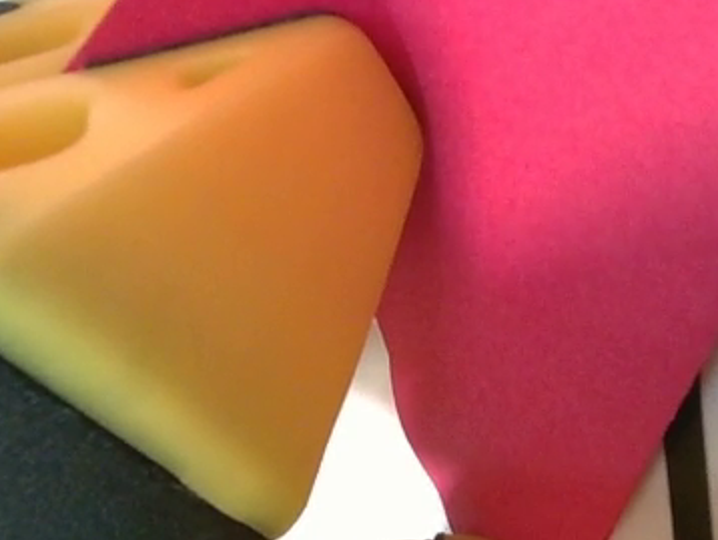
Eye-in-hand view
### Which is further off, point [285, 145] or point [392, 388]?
point [392, 388]

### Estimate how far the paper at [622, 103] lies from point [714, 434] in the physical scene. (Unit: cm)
2.6 cm

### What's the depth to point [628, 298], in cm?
6.1 cm

